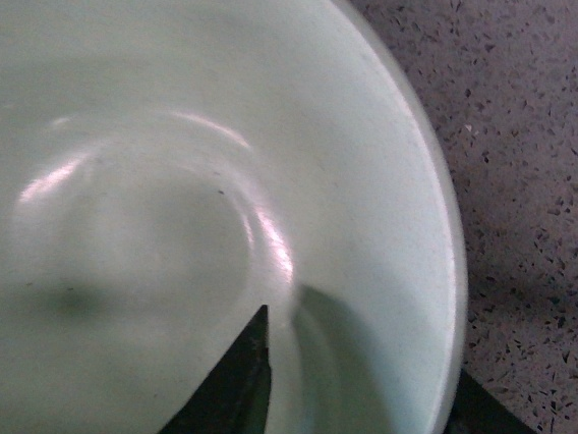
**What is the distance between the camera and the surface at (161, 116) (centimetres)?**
11.4 centimetres

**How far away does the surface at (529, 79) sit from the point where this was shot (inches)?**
4.8 inches

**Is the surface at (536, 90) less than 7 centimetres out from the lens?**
no

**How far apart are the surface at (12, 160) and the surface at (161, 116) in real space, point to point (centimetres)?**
4.2 centimetres

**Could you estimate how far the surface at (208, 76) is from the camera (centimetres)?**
10.2 centimetres

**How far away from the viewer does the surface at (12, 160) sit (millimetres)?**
110 millimetres

